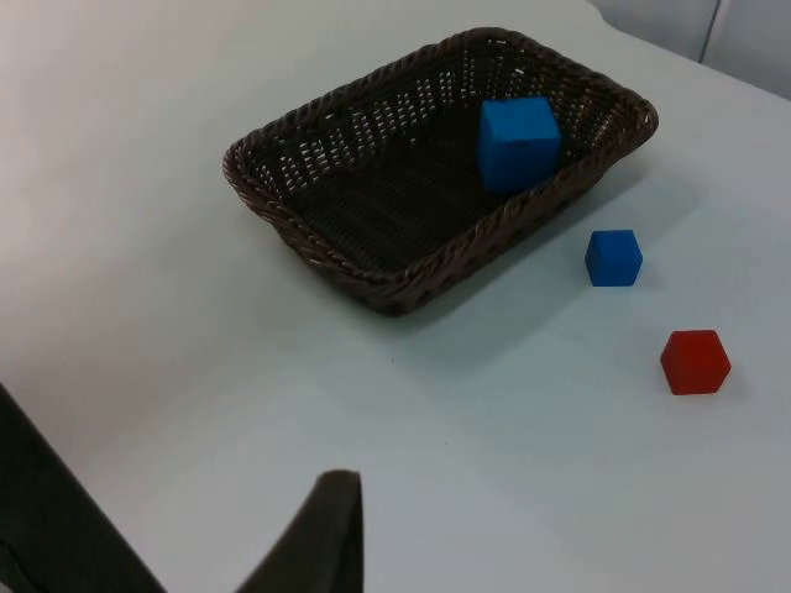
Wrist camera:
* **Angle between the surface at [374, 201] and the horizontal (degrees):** 0
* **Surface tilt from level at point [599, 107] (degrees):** 72
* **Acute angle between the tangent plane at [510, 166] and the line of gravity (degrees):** 3
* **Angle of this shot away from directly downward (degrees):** 43
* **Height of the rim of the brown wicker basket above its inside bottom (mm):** 57
